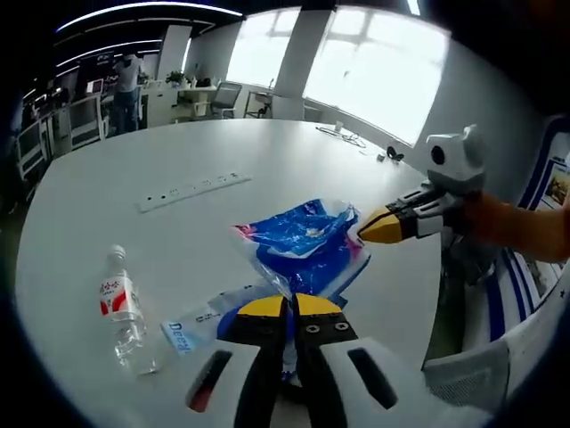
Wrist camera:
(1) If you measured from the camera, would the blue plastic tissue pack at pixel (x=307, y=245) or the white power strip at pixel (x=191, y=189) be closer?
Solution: The blue plastic tissue pack
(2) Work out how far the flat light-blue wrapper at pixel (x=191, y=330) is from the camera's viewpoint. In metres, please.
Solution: 0.163 metres
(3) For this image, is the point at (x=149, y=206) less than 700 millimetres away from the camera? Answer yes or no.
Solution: Yes
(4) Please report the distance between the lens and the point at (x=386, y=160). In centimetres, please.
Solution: 122.9 centimetres
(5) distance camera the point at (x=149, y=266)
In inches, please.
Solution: 8.5 inches
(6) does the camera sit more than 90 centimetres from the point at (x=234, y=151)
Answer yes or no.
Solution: No
